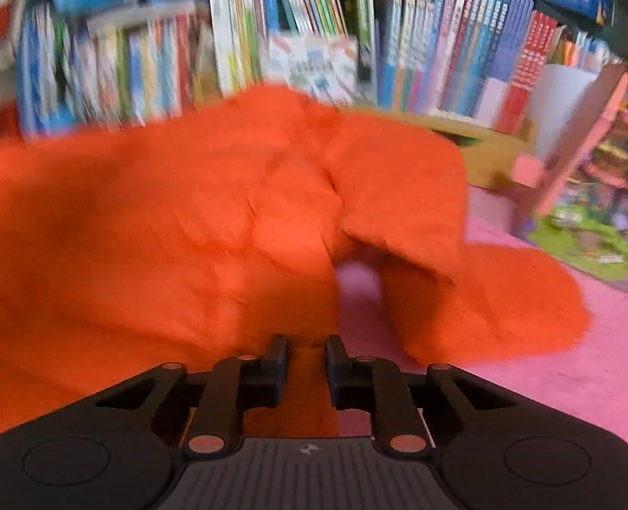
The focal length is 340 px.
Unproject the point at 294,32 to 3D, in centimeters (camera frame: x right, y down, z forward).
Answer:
(-2.8, -33.0, 43.5)

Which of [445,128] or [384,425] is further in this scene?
[445,128]

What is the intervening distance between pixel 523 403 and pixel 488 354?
155 millimetres

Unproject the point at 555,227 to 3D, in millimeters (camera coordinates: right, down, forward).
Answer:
(266, -32, 311)

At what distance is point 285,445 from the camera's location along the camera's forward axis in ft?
0.18

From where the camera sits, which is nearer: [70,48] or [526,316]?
[526,316]

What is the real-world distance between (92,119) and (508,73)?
0.67 meters

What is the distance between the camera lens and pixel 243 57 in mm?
458

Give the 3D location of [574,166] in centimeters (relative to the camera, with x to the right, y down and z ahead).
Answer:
(26.8, -9.3, 27.1)

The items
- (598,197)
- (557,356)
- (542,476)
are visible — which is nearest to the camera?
(542,476)

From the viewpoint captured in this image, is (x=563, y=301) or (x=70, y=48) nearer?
(x=563, y=301)

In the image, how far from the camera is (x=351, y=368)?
0.10 m

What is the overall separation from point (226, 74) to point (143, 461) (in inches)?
21.38

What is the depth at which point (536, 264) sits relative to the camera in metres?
0.26

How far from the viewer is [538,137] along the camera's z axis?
0.40 metres

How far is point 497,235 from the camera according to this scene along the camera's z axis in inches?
13.54

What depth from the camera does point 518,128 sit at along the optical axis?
43.4 centimetres

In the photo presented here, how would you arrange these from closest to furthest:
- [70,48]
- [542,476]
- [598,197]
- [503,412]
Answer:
1. [542,476]
2. [503,412]
3. [598,197]
4. [70,48]

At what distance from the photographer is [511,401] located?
0.07m

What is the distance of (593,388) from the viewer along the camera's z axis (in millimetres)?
179

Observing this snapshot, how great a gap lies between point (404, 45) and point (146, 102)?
15.98 inches

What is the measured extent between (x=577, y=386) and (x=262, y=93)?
0.36m
